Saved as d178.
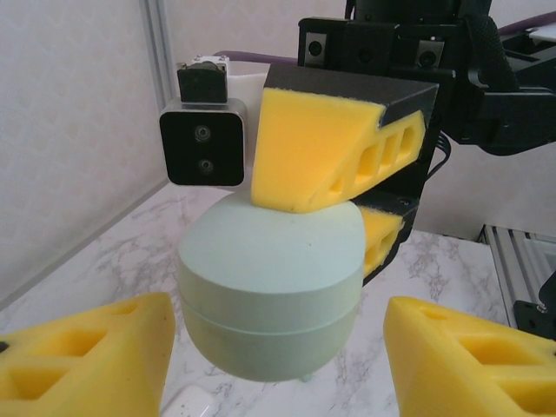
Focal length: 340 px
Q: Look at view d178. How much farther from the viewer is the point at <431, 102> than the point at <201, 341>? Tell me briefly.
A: Roughly 4.1 centimetres.
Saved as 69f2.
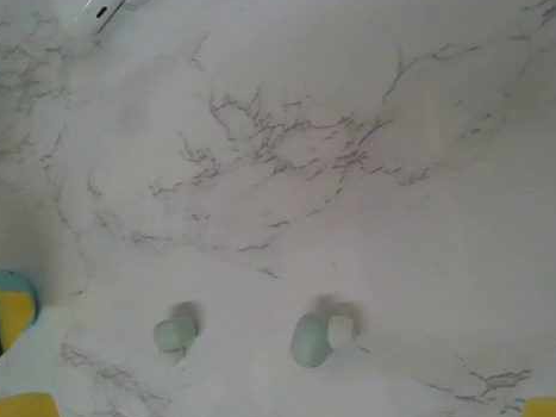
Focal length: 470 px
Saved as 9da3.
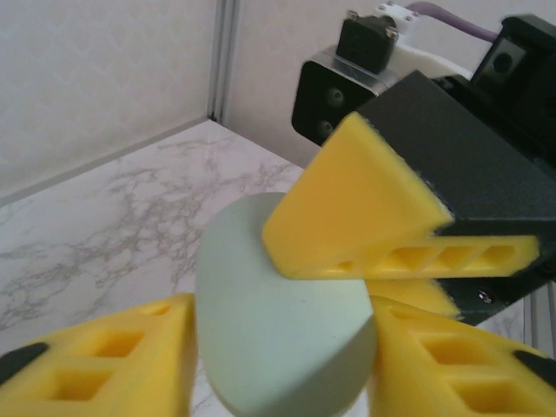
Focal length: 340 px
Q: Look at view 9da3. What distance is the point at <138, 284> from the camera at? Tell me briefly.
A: Depth: 42.2 centimetres.
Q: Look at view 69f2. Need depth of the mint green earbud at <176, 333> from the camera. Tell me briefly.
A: Somewhere near 22.0 centimetres.
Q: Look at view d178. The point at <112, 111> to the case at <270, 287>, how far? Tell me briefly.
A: ~71.0 centimetres
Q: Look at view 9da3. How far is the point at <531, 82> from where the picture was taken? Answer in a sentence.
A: I'd estimate 9.6 centimetres.
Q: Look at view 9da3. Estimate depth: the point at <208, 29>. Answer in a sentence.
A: It's about 69.1 centimetres away.
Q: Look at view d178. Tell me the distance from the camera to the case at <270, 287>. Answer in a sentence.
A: It's about 5.5 centimetres away.
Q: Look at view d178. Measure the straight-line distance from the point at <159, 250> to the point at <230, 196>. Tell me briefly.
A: approx 56.4 centimetres
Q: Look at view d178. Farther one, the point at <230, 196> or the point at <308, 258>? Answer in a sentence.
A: It would be the point at <230, 196>.
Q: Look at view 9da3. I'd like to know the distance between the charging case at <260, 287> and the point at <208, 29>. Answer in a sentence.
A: It comes to 73.5 centimetres.
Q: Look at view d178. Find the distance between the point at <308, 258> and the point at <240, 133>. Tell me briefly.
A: About 11.3 centimetres.
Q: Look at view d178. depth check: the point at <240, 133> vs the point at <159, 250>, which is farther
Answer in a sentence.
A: My answer is the point at <159, 250>.
